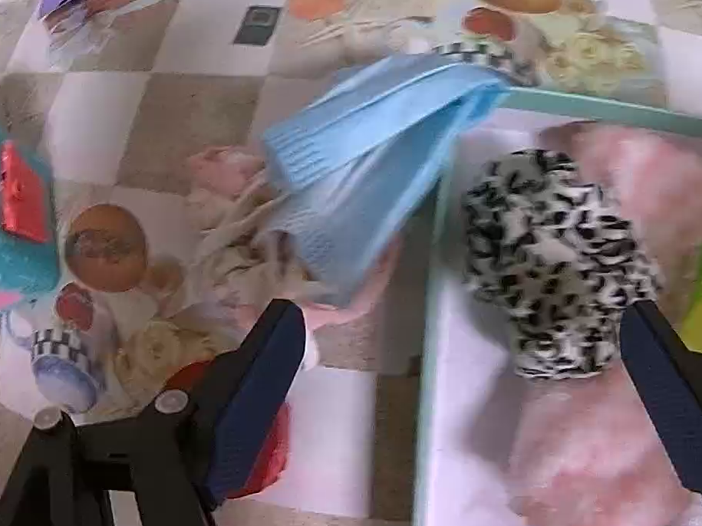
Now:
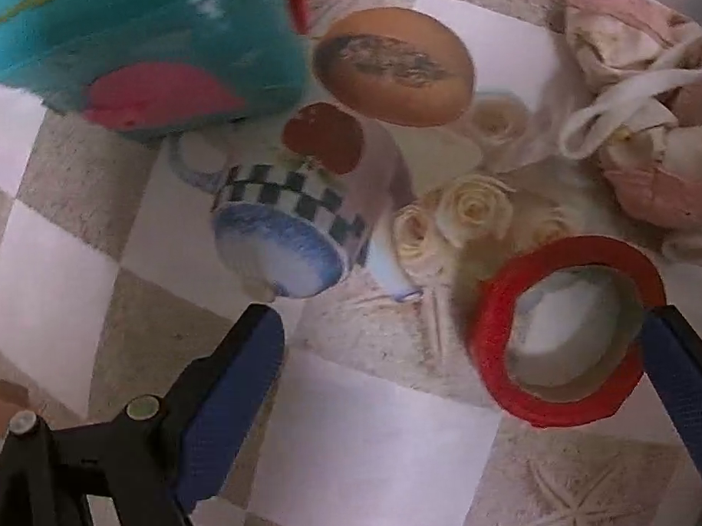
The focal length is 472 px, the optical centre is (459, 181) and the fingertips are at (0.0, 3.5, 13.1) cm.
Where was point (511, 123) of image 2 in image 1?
[172, 279]
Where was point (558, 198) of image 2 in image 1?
[207, 330]
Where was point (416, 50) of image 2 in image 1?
[114, 235]
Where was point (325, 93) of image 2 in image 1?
[72, 275]
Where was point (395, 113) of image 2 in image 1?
[107, 284]
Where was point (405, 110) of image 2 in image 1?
[112, 281]
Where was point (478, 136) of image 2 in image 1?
[154, 292]
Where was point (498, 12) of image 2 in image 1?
[160, 192]
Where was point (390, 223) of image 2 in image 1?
[113, 361]
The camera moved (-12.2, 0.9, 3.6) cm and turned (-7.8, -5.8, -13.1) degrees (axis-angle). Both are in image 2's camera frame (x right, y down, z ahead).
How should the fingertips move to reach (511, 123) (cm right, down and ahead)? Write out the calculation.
Match in image 1: (172, 279)
Lens distortion: too large to triangulate
Estimated depth: about 14.5 cm
Right of the camera = (x - centre x) * depth / focal length = (511 - 459) * 14.5 / 472 = 1.6 cm
Down from the camera = (y - centre y) * depth / focal length = (123 - 181) * 14.5 / 472 = -1.8 cm
From the fingertips = (right, down, depth) - fingertips = (1.6, -1.8, 14.5) - (0.0, 3.5, 13.1) = (1.6, -5.3, 1.4) cm
Between the fingers? no
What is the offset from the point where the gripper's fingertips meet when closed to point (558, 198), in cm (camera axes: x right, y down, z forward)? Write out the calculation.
Match in image 1: (207, 330)
Lens distortion: too large to triangulate
Estimated depth: about 14.2 cm
Right of the camera = (x - centre x) * depth / focal length = (558 - 459) * 14.2 / 472 = 3.0 cm
Down from the camera = (y - centre y) * depth / focal length = (198 - 181) * 14.2 / 472 = 0.5 cm
From the fingertips = (right, down, depth) - fingertips = (3.0, 0.5, 14.2) - (0.0, 3.5, 13.1) = (3.0, -3.0, 1.1) cm
Between the fingers? no
